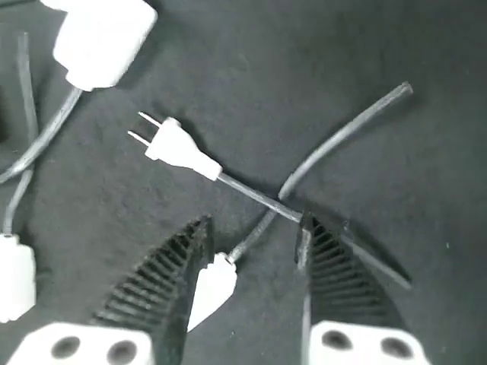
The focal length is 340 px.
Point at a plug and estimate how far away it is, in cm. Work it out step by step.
Position in the image: (170, 144)
Edge pixels: (170, 164), (182, 129)
Span in the image = √((182 - 170)² + (164 - 129)²) = 37 px
True span ≈ 2.2 cm
Depth = focal length × true span / span in the image = 340 × 2.2 / 37 = 20.2 cm
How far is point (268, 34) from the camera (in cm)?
17.5
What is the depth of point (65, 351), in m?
0.075
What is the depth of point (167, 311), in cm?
8.7
